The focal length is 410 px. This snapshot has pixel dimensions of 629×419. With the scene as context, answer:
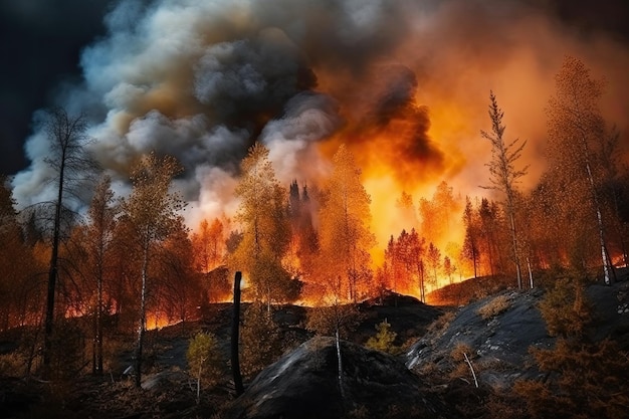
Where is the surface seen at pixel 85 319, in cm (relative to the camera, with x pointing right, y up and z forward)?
(-1385, -664, 2489)

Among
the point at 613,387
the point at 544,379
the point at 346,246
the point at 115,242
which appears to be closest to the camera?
the point at 613,387

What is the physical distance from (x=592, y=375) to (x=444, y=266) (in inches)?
2736

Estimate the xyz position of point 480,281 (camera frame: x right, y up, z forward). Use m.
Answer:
(29.68, -12.91, 73.31)

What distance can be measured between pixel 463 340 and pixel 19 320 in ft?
157

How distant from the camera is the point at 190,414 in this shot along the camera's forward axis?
61.2 feet

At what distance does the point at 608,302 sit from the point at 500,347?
6.13 meters

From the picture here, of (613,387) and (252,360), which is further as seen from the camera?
(252,360)

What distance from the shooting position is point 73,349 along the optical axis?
1866cm

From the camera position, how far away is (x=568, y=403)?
12.0 metres

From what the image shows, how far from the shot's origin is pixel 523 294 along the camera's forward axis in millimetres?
29422

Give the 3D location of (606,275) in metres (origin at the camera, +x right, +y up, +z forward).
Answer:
(16.86, -3.83, 23.72)

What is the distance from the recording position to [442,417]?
1753 centimetres

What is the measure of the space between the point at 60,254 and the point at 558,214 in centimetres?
5522

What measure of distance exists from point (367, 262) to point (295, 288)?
12.9 m

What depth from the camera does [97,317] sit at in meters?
32.4

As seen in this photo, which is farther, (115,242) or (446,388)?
(115,242)

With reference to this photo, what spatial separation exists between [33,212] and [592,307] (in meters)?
24.8

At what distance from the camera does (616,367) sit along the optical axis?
1212cm

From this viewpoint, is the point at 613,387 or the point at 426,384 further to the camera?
the point at 426,384

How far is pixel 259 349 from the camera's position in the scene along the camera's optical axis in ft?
88.7

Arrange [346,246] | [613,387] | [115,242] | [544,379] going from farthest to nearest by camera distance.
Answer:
[346,246]
[115,242]
[544,379]
[613,387]

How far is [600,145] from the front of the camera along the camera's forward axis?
90.8ft
